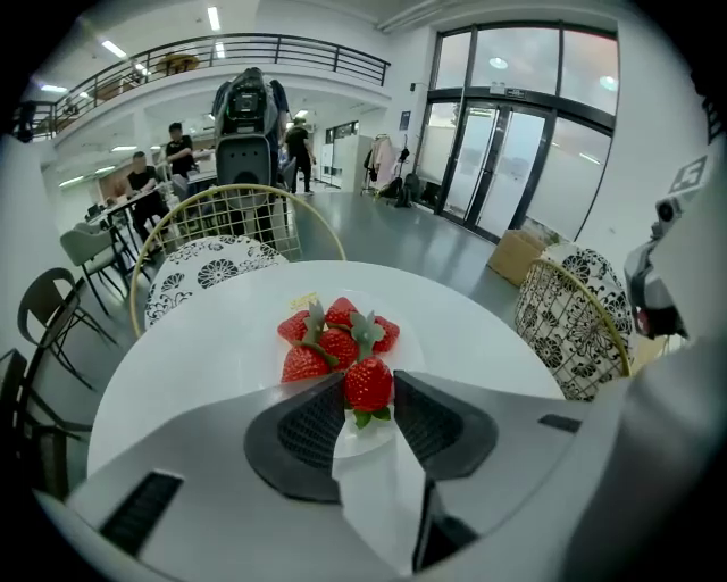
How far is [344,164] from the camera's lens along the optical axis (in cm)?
390.9

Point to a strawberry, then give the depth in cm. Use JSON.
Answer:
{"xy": [368, 385], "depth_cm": 10.3}

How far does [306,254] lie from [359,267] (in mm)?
1602

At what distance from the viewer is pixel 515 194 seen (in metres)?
2.061

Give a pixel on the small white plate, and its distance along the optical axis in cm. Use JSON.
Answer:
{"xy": [410, 344], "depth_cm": 15.3}

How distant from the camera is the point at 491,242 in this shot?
2.619 m

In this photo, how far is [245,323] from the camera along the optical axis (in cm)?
15.6

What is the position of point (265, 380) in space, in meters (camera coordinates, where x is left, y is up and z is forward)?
(0.077, -0.070, 0.111)

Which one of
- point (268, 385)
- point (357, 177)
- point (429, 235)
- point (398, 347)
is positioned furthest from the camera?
point (357, 177)

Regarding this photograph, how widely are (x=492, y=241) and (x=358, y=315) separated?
138.59 inches

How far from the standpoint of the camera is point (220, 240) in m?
0.380

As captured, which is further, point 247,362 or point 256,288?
point 256,288

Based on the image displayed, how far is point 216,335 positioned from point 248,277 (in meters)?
0.097

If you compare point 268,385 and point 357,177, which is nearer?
point 268,385

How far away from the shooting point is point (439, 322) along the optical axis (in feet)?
0.633

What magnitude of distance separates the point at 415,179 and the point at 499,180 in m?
1.707

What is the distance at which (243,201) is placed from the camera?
0.421 metres

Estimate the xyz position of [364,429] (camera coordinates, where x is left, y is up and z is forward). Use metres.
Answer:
(0.001, -0.095, 0.098)

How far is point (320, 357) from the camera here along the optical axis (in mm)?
110
